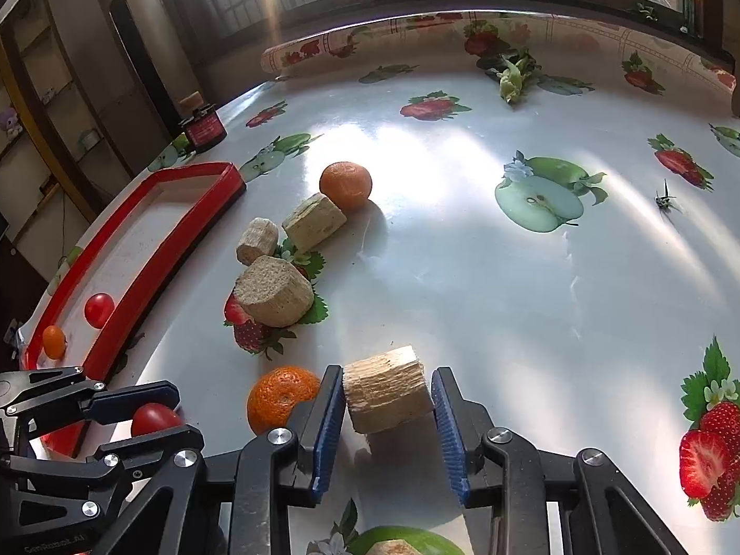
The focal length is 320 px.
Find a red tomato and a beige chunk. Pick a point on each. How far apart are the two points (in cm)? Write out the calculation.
Red tomato: pixel (153, 417), depth: about 11.8 cm
Beige chunk: pixel (385, 389), depth: about 10.9 cm
Offset across the image: about 11.7 cm
Depth offset = 11.8 - 10.9 = 0.9 cm
Straight-line distance = sqrt(offset across the image^2 + depth offset^2) = sqrt(11.7^2 + 0.9^2) = 11.7 cm
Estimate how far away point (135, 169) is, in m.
1.477
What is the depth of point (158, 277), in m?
0.204
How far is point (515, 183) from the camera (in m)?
0.200
